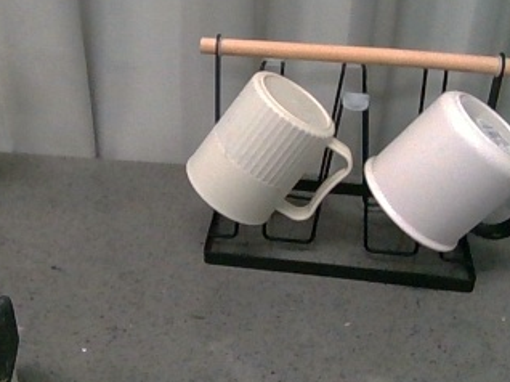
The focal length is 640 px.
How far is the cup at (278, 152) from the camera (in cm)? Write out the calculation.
Real size ≈ 11.4 cm
Edge pixels: (227, 218), (317, 102)
Size in pixels = √((317 − 227)² + (218 − 102)²) = 147 px
Distance = focal length × real size / size in pixels = 640 × 11.4 / 147 = 49.6 cm
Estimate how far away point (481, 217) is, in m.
0.46
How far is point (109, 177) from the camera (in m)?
0.67
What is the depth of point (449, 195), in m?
0.45
